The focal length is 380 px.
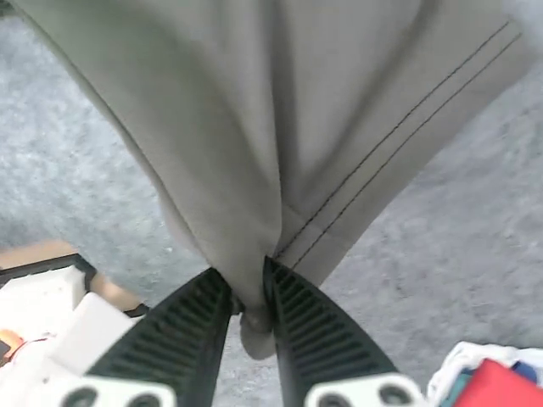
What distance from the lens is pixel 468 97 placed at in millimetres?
172

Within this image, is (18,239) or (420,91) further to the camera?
(18,239)

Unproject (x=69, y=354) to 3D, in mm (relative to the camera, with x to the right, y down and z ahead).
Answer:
(-110, 79, 201)

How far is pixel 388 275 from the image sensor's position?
229 mm

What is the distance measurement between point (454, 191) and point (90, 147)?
193mm

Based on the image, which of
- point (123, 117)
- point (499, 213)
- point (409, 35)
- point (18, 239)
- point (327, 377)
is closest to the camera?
point (327, 377)

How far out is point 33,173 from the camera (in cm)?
21.1

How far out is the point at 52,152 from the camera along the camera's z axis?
0.672 ft

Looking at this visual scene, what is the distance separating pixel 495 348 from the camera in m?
0.246

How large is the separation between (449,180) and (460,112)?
3.8 centimetres

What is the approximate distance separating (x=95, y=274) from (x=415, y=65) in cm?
21.9

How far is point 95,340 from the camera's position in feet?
0.696

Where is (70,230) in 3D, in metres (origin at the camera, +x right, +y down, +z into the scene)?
(-0.122, 0.015, 0.225)

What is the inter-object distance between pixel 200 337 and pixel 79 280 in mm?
179

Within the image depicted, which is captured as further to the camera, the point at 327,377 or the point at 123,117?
the point at 123,117

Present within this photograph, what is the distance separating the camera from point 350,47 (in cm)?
16.2

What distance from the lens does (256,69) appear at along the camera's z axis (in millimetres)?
159

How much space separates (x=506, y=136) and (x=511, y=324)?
0.416ft

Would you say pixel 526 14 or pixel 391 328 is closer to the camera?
pixel 526 14

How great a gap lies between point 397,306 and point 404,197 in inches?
2.99

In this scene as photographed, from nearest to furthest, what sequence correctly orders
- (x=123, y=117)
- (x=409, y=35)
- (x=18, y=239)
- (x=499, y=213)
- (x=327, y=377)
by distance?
1. (x=327, y=377)
2. (x=123, y=117)
3. (x=409, y=35)
4. (x=499, y=213)
5. (x=18, y=239)

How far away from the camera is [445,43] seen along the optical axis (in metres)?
0.164

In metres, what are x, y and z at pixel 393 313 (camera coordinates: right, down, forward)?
(0.072, 0.069, 0.242)
